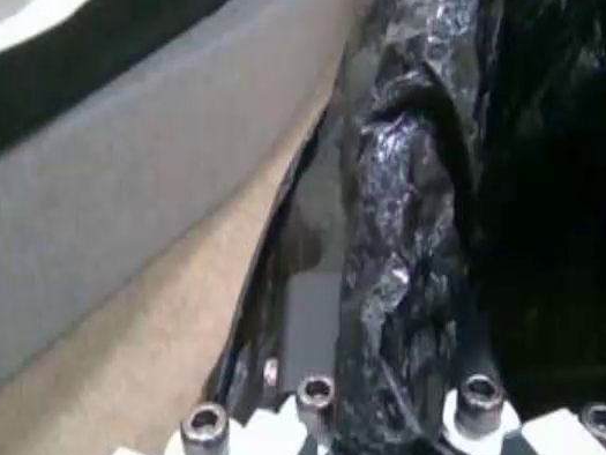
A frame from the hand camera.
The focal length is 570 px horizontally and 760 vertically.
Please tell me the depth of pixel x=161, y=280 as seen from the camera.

64.4 centimetres

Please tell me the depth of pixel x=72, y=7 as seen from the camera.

40.9 centimetres

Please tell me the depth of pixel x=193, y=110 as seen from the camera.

64.0 centimetres

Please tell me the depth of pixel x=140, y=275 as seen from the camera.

64.2 centimetres

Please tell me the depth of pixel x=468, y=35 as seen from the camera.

11.4 centimetres

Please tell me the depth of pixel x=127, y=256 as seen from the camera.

61.1 centimetres

